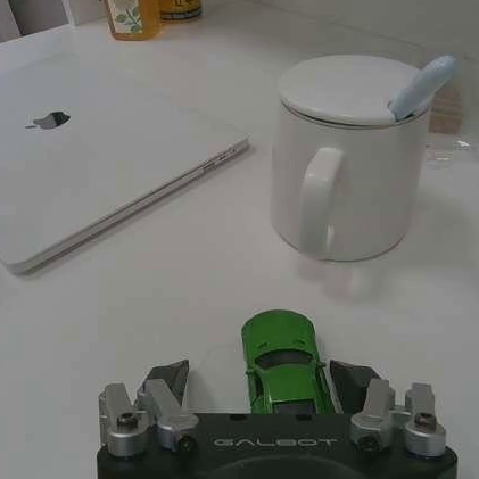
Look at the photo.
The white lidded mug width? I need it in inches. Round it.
3 in
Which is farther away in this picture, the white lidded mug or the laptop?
The laptop is the more distant one.
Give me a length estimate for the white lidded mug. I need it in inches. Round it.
Maybe 5 in.
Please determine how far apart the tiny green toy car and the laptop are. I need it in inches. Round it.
Looks like 11 in.
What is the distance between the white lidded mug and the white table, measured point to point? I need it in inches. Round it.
Looks like 8 in.
